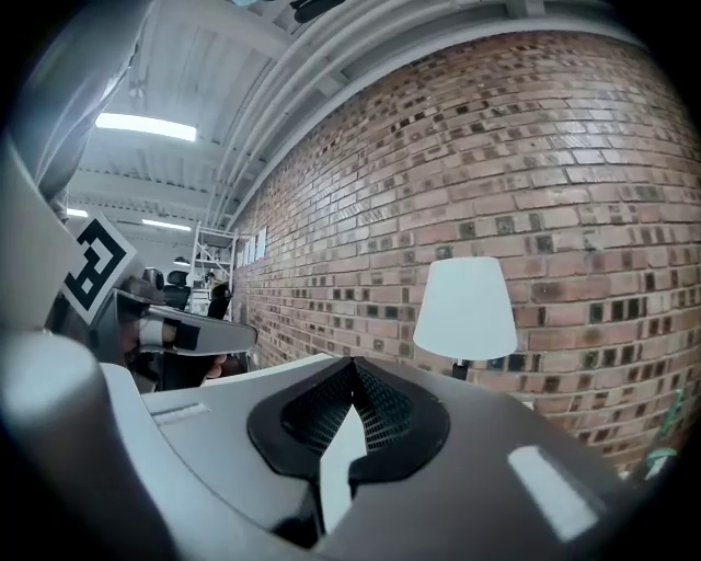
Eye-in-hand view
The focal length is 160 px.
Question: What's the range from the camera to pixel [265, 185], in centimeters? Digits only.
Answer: 164.8

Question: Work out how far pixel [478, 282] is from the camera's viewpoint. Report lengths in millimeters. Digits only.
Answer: 231

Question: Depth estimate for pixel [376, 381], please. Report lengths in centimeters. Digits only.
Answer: 7.2

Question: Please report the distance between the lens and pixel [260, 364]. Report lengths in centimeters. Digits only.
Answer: 130.4

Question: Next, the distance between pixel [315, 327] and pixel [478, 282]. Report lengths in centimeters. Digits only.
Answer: 71.9

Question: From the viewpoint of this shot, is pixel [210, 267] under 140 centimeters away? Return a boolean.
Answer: False

